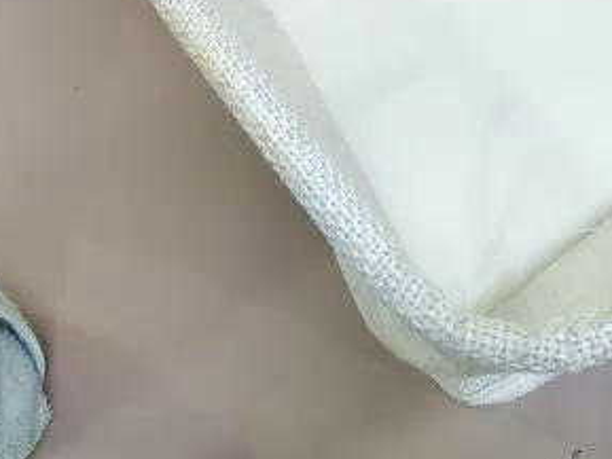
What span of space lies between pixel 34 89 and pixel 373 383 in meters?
0.17

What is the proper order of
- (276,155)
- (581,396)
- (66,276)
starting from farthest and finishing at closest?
1. (66,276)
2. (581,396)
3. (276,155)

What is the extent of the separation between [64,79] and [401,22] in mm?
128

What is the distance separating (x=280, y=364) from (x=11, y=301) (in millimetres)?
93

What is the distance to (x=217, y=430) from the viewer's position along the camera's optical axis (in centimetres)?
24.7

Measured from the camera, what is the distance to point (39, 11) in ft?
0.95

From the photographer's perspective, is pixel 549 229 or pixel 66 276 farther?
pixel 66 276

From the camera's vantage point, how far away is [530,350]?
0.338ft

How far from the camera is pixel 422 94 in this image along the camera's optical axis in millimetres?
249

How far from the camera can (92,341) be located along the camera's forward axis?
260mm

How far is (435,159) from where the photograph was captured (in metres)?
0.24

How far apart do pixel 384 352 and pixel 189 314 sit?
2.62 inches

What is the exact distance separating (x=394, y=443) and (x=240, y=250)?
82 millimetres

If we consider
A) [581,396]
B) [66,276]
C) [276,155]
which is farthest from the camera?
[66,276]

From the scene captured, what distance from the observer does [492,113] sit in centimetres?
24.4

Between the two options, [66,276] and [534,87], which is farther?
[66,276]

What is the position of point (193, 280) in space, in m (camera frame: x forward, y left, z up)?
(0.258, 0.038, -0.017)

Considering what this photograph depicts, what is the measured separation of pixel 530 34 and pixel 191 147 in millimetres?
123

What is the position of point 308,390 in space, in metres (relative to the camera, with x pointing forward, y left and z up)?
(0.244, -0.001, -0.052)

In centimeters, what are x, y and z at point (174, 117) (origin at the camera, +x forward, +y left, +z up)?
(27.0, 4.7, 4.0)

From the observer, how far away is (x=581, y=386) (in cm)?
22.9

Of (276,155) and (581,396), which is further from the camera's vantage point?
(581,396)

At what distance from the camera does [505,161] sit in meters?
0.24
